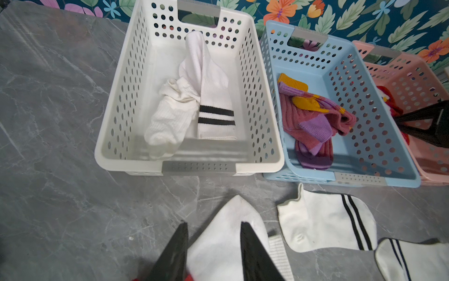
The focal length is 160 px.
Reading the photo right to left like a line of Arabic text, do you come to the white sock @ [321, 220] before or after the photo's centre? Format: JSON
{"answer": "before"}
To move the white sock @ [321, 220] off the picture by the shortest route, should it be slid left or right? Format: JSON
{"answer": "right"}
